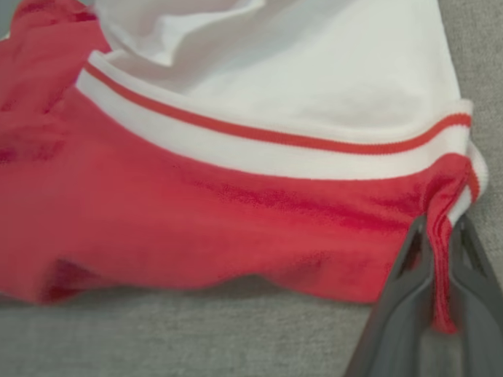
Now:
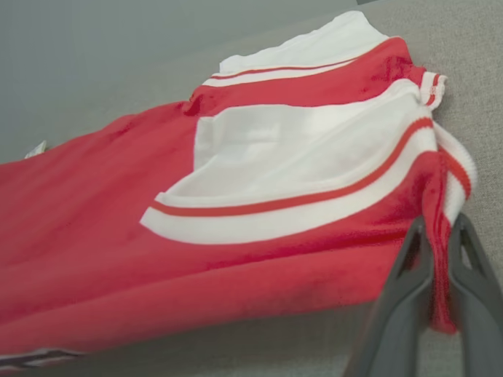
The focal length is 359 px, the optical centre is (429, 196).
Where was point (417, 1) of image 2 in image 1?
out of view
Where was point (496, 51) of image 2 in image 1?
out of view
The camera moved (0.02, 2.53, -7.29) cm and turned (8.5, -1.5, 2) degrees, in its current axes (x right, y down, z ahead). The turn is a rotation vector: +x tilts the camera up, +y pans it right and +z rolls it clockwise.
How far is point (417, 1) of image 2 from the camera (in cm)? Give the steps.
Match in image 1: out of view, so can't triangulate
Depth by eye ≈ 34.3 cm
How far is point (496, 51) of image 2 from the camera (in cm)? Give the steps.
Match in image 1: out of view, so can't triangulate
Depth by eye ≈ 24.2 cm
